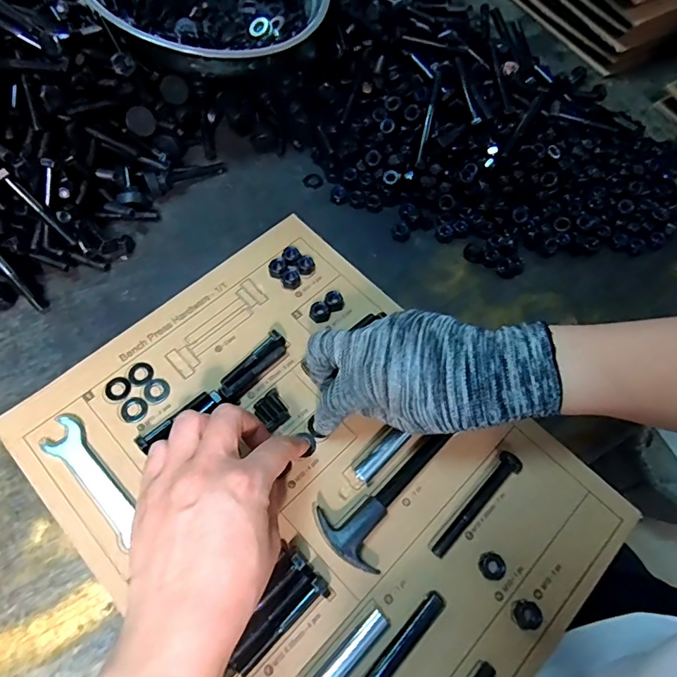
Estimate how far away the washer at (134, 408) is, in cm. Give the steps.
Edges: (120, 410), (148, 410)
Actual span ~ 2.1 cm
Span in the image = 148 - 120 = 28 px
Focal length ~ 460 px
Depth = focal length * actual span / span in the image = 460 * 2.1 / 28 = 34.5 cm
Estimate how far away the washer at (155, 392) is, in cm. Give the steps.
Edges: (143, 391), (170, 391)
Actual span ~ 2.1 cm
Span in the image = 170 - 143 = 27 px
Depth = focal length * actual span / span in the image = 460 * 2.1 / 27 = 35.8 cm
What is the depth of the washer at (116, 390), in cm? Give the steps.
Edges: (104, 389), (131, 389)
Actual span ~ 2.1 cm
Span in the image = 131 - 104 = 27 px
Depth = focal length * actual span / span in the image = 460 * 2.1 / 27 = 35.8 cm
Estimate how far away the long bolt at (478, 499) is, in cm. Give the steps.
Edges: (515, 455), (440, 558)
Actual span ~ 9.0 cm
Span in the image = sqrt((515 - 440)**2 + (558 - 455)**2) = 127 px
Depth = focal length * actual span / span in the image = 460 * 9.0 / 127 = 32.6 cm
